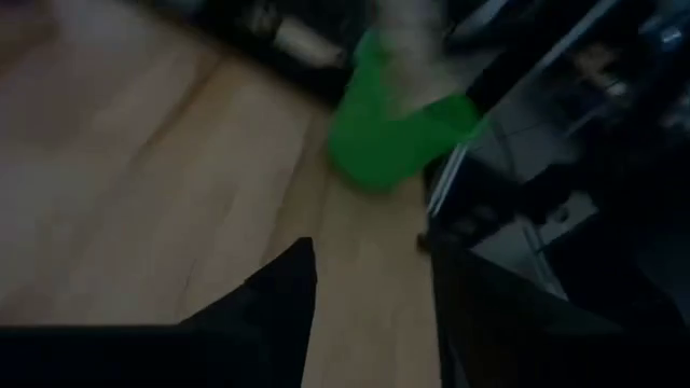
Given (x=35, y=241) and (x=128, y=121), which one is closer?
(x=35, y=241)

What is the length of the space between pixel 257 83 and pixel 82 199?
0.27 m

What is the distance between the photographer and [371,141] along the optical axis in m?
0.38

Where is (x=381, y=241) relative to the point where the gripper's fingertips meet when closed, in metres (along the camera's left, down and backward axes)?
(-0.029, 0.032, -0.295)

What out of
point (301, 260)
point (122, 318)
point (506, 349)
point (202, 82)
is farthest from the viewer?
point (202, 82)

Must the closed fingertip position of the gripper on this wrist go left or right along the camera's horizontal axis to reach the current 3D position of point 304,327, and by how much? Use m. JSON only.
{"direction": "left", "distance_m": 0.021}

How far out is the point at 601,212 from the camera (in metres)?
1.93

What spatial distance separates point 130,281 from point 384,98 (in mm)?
261

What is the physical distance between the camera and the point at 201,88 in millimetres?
404

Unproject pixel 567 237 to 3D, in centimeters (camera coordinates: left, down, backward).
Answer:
(-132.1, 24.2, -208.1)

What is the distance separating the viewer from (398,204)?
466 millimetres

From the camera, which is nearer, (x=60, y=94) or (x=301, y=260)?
(x=301, y=260)

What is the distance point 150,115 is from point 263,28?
24.1 centimetres

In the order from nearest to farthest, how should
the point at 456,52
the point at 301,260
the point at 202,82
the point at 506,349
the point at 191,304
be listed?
the point at 506,349 < the point at 301,260 < the point at 191,304 < the point at 202,82 < the point at 456,52

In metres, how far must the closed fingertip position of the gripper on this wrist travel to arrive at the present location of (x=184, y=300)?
0.21

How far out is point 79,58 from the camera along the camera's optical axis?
0.34 m

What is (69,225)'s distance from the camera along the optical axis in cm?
24.7

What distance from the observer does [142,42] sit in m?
0.40

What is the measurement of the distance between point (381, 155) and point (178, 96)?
231 millimetres

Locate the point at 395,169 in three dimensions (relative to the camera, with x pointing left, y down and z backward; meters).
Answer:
(-0.054, -0.032, -0.400)

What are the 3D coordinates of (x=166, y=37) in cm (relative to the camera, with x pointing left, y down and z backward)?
(22.4, -19.8, -42.8)

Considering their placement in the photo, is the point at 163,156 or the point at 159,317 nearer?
the point at 159,317

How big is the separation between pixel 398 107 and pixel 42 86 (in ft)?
1.04

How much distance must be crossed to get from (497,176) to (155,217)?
0.56 metres

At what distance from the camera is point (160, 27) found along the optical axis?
0.43m

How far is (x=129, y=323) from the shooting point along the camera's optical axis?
0.23 meters

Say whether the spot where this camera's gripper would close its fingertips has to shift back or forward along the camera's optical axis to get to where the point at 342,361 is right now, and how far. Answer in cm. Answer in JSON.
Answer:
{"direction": "forward", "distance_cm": 18.2}
